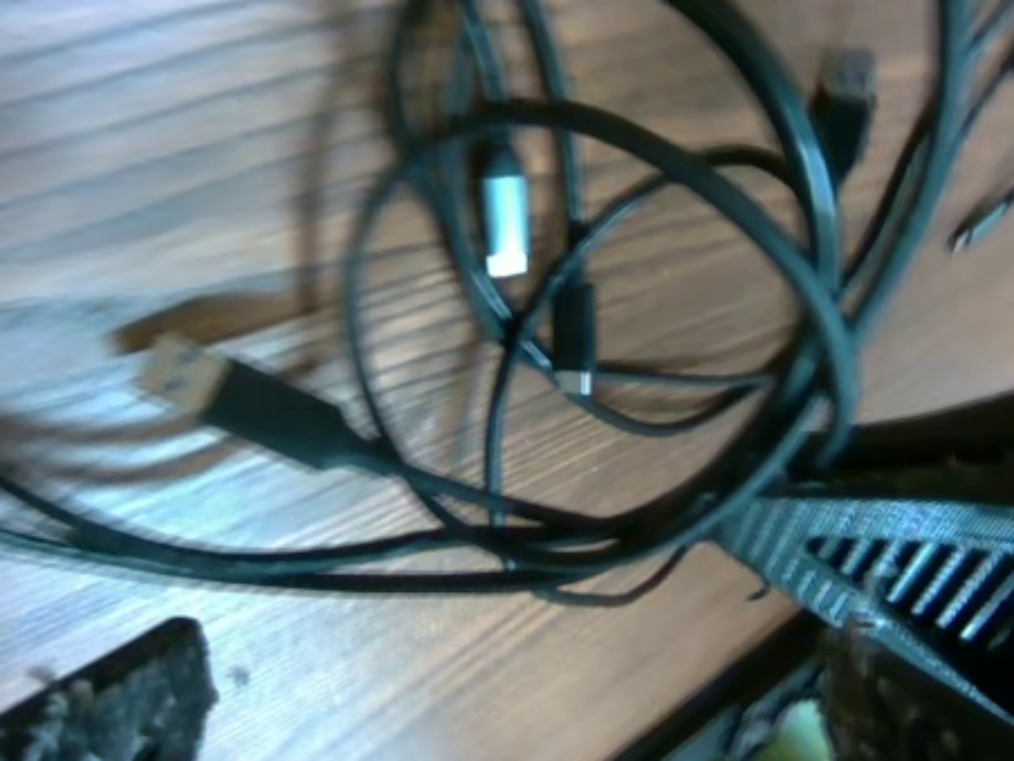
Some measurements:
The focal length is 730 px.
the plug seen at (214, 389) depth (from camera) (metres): 0.140
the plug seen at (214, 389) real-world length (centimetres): 5.2
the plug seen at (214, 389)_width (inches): 0.5
